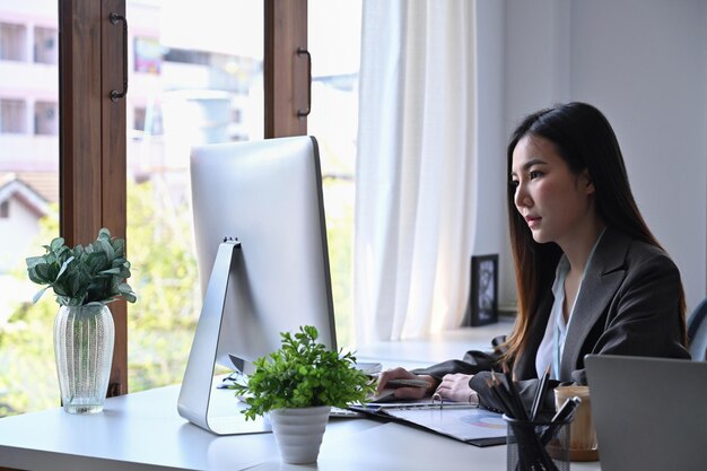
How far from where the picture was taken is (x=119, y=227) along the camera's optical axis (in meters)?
2.38

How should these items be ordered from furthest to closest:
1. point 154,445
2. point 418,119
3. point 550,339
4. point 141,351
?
point 418,119, point 141,351, point 550,339, point 154,445

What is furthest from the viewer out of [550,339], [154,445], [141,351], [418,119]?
[418,119]

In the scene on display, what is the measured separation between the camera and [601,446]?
1.34 metres

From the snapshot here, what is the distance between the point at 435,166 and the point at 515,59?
0.76 m

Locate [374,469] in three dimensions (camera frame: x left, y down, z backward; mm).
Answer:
(-31, 350, -1493)

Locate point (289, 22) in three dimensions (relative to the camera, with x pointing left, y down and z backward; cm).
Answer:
(20, -65, -305)

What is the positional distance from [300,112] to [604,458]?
1950mm

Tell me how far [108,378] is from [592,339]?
40.7 inches

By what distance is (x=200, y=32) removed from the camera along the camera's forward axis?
2.84 meters

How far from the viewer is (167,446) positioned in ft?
5.50

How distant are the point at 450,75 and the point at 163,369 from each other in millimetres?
1605

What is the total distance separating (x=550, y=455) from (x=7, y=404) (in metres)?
1.34

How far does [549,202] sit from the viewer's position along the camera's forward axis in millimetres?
1997

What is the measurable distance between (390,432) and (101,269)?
67cm

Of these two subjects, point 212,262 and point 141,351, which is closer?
point 212,262

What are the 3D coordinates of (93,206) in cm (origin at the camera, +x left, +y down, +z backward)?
(61, -7, -232)

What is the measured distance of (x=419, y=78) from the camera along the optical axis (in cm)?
343

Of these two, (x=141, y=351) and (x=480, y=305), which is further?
(x=480, y=305)

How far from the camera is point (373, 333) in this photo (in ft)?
10.8

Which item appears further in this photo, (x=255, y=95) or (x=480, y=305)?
(x=480, y=305)

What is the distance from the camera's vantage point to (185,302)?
2.87 m

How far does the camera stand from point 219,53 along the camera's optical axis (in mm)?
2928
